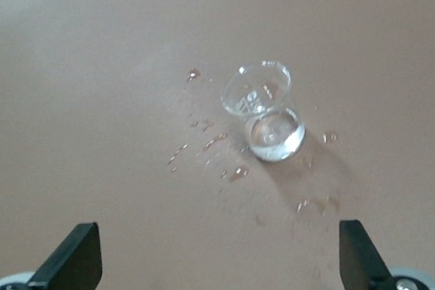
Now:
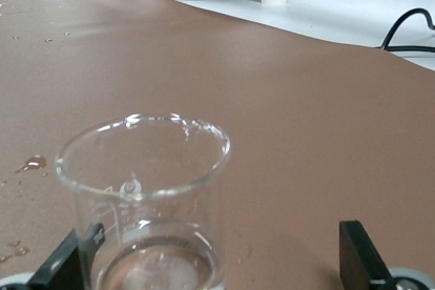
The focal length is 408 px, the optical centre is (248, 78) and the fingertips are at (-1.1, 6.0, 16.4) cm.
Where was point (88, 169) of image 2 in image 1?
[232, 95]
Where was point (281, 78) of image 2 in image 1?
out of view
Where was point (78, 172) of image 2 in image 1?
[229, 99]
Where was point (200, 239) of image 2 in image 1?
[289, 112]
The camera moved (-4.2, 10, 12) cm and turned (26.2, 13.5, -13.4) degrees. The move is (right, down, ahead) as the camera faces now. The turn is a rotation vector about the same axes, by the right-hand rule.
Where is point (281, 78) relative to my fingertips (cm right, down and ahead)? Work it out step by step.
In image 1: out of view, so can't triangulate
Depth by eye ≈ 36.6 cm
Right of the camera = (x - centre x) · depth / focal length = (281 - 248) · 36.6 / 408 = 3.0 cm
Down from the camera = (y - centre y) · depth / focal length = (78 - 78) · 36.6 / 408 = 0.0 cm
From the fingertips = (right, down, depth) - fingertips = (3.0, 0.0, 36.6) - (-1.1, 6.0, 16.4) = (4.1, -6.0, 20.2) cm
Between the fingers? no
